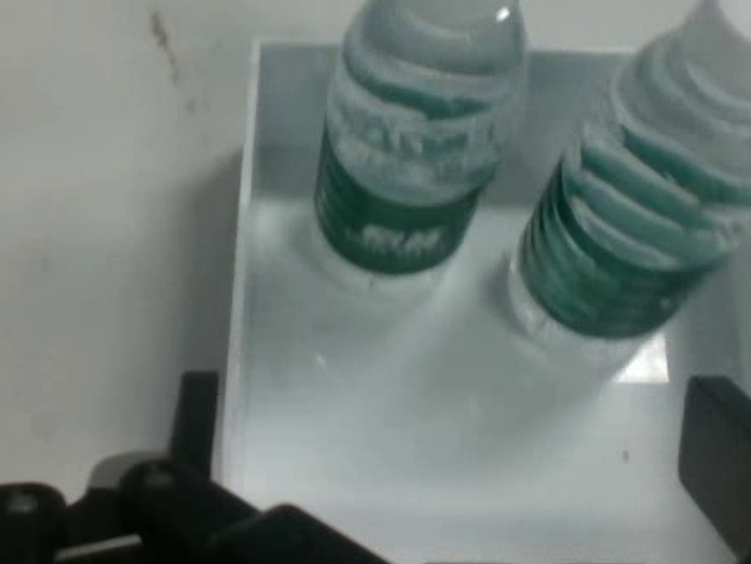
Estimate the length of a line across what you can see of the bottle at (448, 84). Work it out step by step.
Actual size ≈ 5.7 cm
Edges: (341, 58), (519, 102)
Size in the image = √((519 - 341)² + (102 - 58)²) = 183 px
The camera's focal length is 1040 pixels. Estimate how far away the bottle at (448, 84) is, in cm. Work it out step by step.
Depth = focal length · actual size / size in the image = 1040 · 5.7 / 183 = 32.4 cm
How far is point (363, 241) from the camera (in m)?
0.372
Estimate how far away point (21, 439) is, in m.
0.404
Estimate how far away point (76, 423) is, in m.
0.407
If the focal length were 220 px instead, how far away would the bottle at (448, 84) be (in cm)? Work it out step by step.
Depth = focal length · actual size / size in the image = 220 · 5.7 / 183 = 6.9 cm
